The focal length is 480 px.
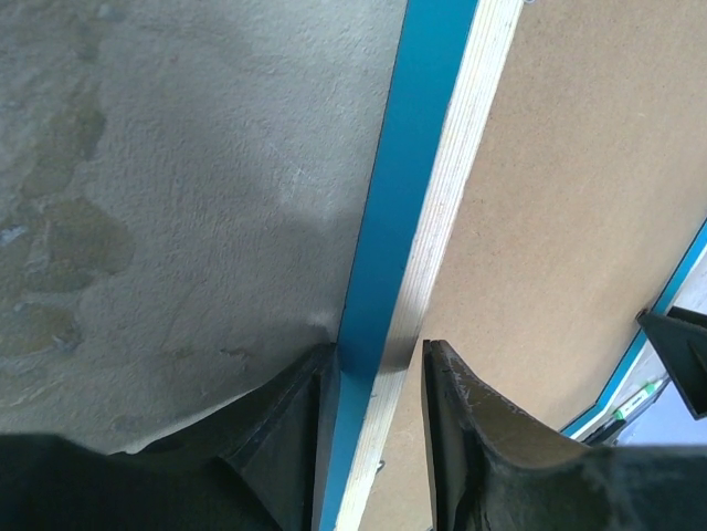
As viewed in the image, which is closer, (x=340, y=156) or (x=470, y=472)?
(x=470, y=472)

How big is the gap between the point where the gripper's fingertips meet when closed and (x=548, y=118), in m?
0.10

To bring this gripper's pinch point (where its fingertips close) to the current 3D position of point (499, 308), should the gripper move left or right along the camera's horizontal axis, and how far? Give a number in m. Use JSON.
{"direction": "right", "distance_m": 0.056}

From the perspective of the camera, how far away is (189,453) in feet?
0.22

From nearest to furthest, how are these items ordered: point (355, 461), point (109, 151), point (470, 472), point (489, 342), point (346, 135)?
point (470, 472), point (109, 151), point (346, 135), point (355, 461), point (489, 342)

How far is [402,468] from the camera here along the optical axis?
0.22 m

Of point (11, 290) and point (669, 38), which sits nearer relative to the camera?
point (11, 290)

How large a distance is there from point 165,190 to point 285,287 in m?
0.04

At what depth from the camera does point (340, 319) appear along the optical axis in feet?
0.48

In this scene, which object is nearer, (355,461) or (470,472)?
(470,472)

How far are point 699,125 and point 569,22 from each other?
16.5cm

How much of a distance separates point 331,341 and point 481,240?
6.3 centimetres

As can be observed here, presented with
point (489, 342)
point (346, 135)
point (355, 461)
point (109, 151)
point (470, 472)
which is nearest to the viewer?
point (470, 472)

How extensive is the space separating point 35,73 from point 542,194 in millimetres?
156

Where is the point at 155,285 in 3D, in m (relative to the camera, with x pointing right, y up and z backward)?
(-0.041, -0.004, -0.105)

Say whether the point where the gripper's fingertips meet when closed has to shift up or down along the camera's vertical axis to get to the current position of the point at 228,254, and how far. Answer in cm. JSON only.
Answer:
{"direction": "up", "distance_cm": 2.9}

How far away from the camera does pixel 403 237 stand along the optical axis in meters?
0.12

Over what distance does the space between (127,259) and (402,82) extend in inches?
2.77

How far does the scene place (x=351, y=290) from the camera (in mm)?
140

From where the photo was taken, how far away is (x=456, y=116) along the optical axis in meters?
0.11

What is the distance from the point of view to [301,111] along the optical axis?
4.03 inches

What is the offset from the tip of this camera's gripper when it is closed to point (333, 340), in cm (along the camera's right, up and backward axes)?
(-1.5, 0.3, -0.2)

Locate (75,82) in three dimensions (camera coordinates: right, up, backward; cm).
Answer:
(-4.3, 2.8, -7.8)

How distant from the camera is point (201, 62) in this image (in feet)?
0.28

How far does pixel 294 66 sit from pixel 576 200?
146 millimetres

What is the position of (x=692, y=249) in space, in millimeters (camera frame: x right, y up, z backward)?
(272, 13, -352)

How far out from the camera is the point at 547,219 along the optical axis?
7.40 inches
